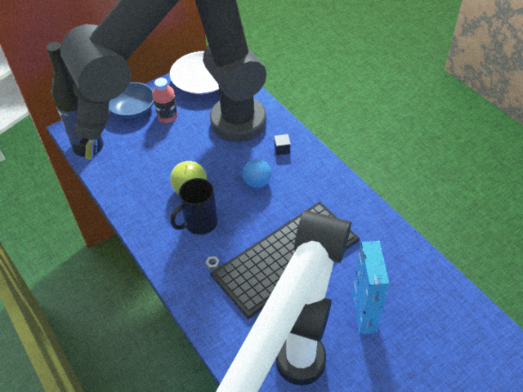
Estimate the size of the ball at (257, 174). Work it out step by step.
Actual span ≈ 6.3 cm
Edges: (257, 159), (257, 187)
Apparent span = 187 − 159 = 28 px
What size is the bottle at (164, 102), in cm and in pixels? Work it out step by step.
Actual span ≈ 11.8 cm
Edges: (160, 78), (168, 122)
Apparent span = √((168 − 160)² + (122 − 78)²) = 45 px
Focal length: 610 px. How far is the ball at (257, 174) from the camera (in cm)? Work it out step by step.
Depth = focal length × actual span ÷ apparent span = 610 × 6.3 ÷ 28 = 137.2 cm
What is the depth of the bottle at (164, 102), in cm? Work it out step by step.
Depth = focal length × actual span ÷ apparent span = 610 × 11.8 ÷ 45 = 160.0 cm
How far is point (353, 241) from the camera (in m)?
1.307
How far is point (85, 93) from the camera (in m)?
1.205
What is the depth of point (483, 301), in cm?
122.3
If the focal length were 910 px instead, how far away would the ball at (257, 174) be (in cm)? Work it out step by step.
Depth = focal length × actual span ÷ apparent span = 910 × 6.3 ÷ 28 = 204.8 cm
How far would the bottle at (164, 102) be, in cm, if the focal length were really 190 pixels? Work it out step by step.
Depth = focal length × actual span ÷ apparent span = 190 × 11.8 ÷ 45 = 49.8 cm
